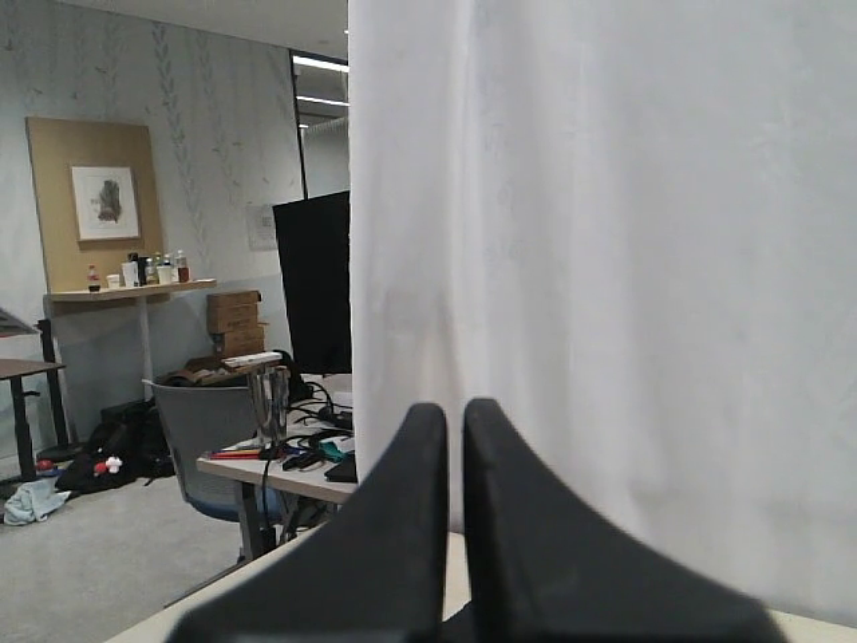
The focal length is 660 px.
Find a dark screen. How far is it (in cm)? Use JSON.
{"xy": [315, 280], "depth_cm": 150.8}
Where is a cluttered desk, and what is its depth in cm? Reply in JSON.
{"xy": [275, 462], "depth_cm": 146.6}
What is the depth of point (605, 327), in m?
0.83
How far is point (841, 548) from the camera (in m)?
0.69
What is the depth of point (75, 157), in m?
5.04
